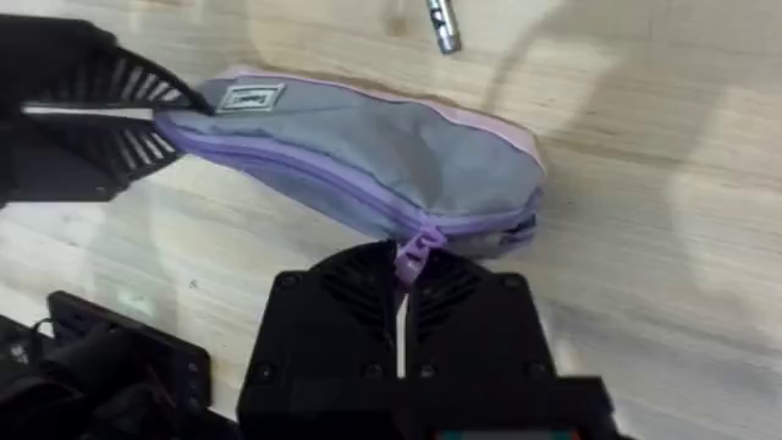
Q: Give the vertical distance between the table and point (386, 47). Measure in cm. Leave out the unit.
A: 0.0
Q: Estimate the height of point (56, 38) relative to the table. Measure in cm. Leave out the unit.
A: 11.5
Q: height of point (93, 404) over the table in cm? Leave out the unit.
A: 6.8
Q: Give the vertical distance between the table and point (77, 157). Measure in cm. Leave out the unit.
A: 11.9
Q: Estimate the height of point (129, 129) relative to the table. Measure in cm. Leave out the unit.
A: 9.2
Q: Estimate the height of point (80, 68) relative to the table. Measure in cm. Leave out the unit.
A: 10.6
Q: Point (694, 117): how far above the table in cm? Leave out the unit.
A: 0.0
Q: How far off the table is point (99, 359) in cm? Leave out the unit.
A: 4.8
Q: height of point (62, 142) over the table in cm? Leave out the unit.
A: 12.1
